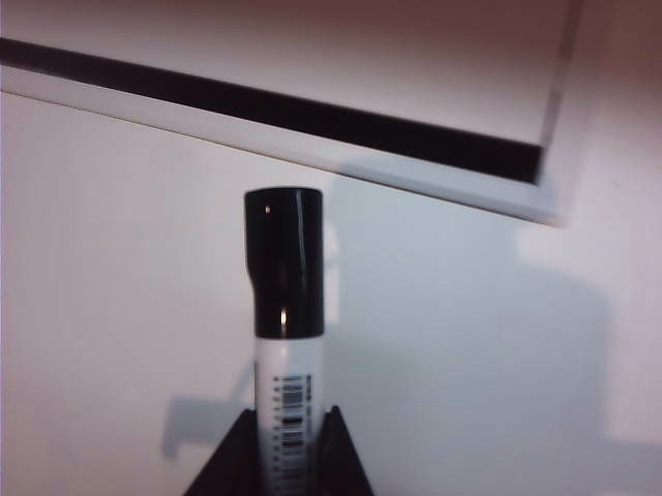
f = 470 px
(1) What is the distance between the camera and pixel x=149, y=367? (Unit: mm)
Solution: Approximately 194 millimetres
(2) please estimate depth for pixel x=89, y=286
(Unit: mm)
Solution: Approximately 209 millimetres
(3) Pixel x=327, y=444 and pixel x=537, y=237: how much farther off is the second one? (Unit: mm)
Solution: Approximately 88 millimetres
